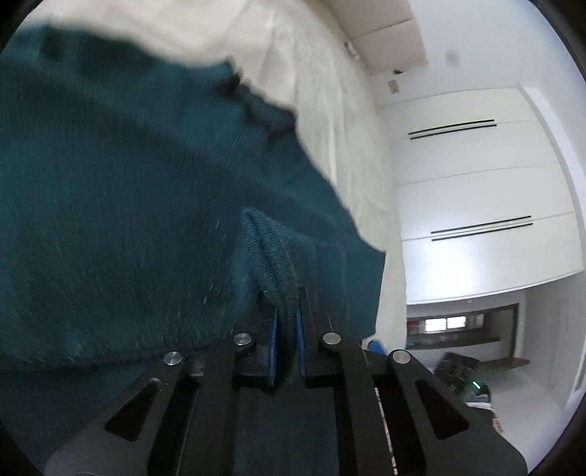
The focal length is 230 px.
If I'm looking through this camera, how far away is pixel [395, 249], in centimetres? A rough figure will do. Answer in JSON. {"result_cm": 75}
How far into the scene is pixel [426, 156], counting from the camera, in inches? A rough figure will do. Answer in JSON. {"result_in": 65}
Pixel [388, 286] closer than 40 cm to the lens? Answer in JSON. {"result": false}
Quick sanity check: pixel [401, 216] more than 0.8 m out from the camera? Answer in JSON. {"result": true}
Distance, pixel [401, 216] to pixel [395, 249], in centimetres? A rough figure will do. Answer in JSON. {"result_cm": 115}
